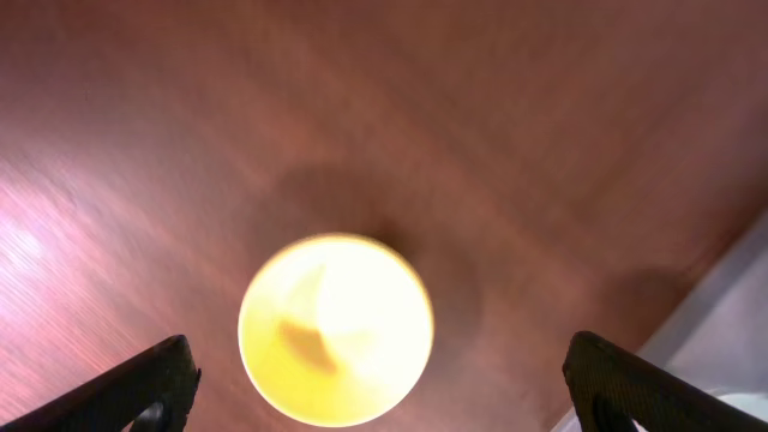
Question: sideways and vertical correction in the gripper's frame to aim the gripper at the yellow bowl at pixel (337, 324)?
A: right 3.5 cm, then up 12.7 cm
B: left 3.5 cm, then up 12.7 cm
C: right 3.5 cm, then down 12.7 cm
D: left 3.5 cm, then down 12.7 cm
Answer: D

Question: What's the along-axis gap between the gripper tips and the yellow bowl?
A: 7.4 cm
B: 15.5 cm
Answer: B

